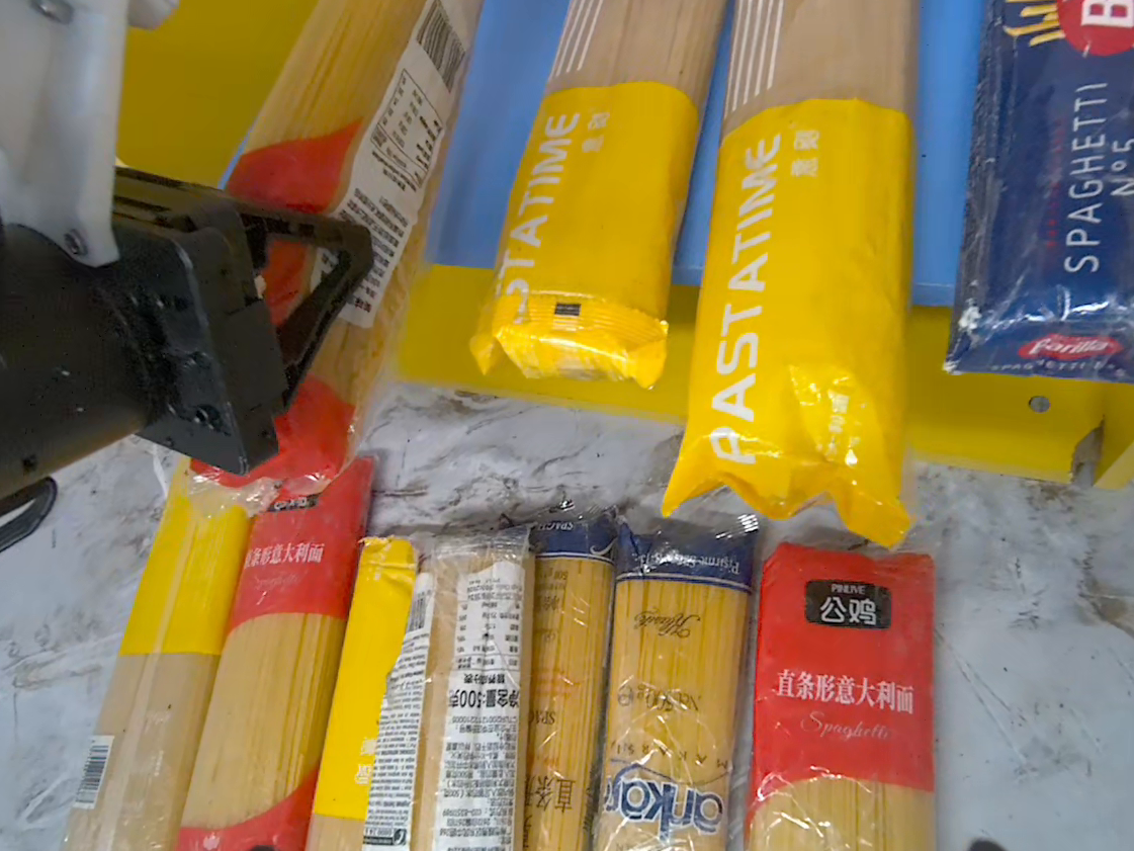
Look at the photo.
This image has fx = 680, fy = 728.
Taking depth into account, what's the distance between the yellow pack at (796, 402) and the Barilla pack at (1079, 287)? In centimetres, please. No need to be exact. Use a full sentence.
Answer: The segment joining the yellow pack at (796, 402) and the Barilla pack at (1079, 287) has a length of 9 centimetres.
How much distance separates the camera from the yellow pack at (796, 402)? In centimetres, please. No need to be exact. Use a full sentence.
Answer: Looking through the camera, the yellow pack at (796, 402) is about 22 centimetres away.
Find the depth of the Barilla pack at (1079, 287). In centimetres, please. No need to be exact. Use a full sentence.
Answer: The distance from the camera to the Barilla pack at (1079, 287) is 20 centimetres.
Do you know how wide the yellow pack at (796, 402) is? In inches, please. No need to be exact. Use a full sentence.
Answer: The true width of the yellow pack at (796, 402) is 3 inches.
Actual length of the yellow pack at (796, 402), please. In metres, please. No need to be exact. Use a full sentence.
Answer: Physically, the yellow pack at (796, 402) is about 0.15 metres in length.
